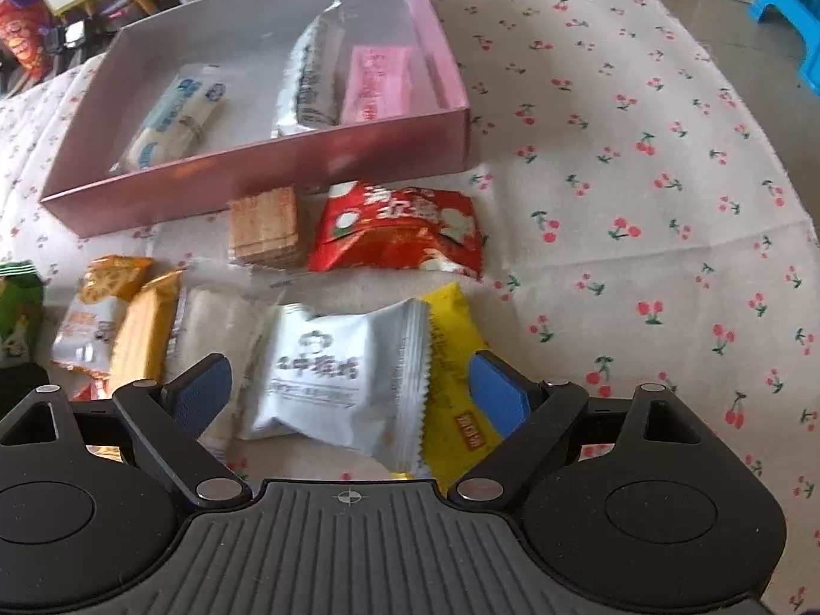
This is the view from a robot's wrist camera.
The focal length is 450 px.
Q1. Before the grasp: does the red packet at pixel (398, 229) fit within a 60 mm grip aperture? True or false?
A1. true

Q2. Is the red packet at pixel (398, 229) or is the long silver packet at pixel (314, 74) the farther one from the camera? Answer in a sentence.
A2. I think the long silver packet.

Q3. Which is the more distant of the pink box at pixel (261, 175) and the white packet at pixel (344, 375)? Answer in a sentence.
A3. That would be the pink box.

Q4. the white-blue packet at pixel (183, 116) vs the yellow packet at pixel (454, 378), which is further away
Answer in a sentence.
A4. The white-blue packet is further away.

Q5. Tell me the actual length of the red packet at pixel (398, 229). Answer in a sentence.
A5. It measures roughly 77 mm.

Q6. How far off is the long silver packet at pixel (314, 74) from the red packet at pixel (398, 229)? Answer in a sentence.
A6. It comes to 113 mm.

